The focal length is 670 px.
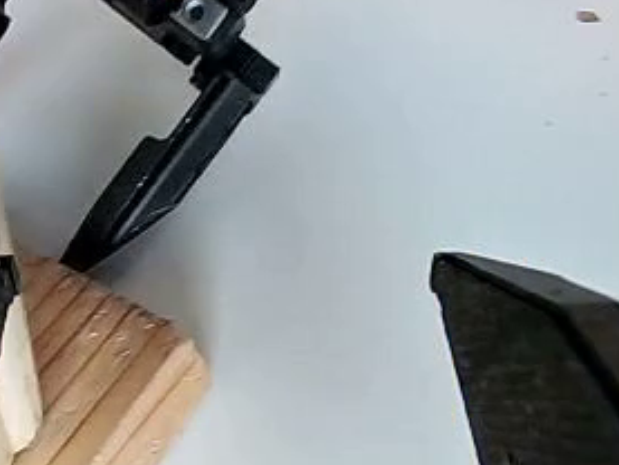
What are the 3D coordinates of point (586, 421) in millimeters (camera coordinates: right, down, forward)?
(25, 17, 68)

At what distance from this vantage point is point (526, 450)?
0.079 metres

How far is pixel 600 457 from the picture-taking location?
6.6cm

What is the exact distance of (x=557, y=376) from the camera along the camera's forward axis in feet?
0.238

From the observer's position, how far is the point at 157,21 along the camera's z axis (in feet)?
0.553

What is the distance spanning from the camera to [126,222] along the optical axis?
18.7 cm

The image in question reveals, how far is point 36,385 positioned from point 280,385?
64mm

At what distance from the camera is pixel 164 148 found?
19.0 cm

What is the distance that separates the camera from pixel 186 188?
0.649 feet

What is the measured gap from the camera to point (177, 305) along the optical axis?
19.2cm

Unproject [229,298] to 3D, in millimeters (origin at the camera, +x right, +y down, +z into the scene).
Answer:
(-23, 19, 195)

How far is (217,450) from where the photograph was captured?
0.169m

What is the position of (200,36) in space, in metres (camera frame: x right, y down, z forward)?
(-0.029, -0.051, 0.175)
